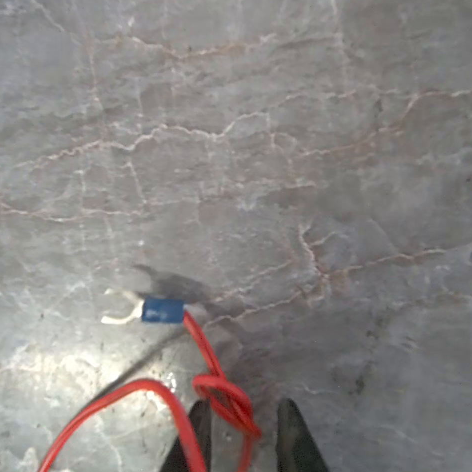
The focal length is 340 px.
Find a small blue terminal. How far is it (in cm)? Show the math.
Position in the image: (163, 310)
Endpoints: (143, 309), (184, 313)
Apparent span = √((184 − 143)² + (313 − 309)²) = 41 px
Actual span ≈ 1.2 cm
Depth = focal length × actual span ÷ apparent span = 340 × 1.2 ÷ 41 = 10.0 cm
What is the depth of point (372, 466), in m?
0.103
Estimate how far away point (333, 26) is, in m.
0.098
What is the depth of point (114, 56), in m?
0.102
